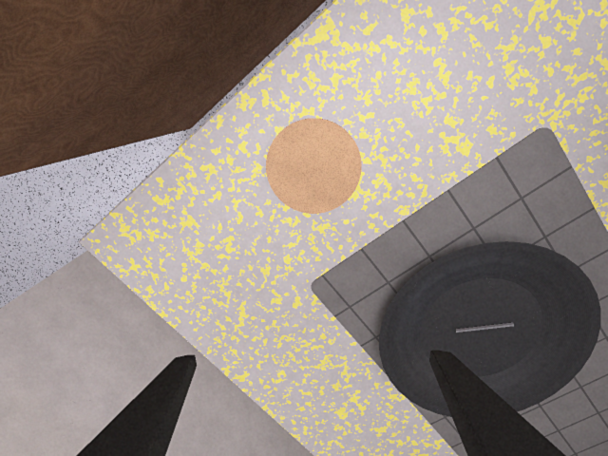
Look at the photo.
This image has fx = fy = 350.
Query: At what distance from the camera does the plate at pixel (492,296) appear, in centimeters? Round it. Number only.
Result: 42
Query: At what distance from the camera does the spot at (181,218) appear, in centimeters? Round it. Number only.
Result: 41
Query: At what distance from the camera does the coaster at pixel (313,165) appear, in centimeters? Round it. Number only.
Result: 37
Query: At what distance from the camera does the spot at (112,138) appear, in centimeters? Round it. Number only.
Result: 58
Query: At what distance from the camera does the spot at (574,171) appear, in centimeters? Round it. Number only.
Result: 37
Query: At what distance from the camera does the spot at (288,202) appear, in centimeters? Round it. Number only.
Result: 39
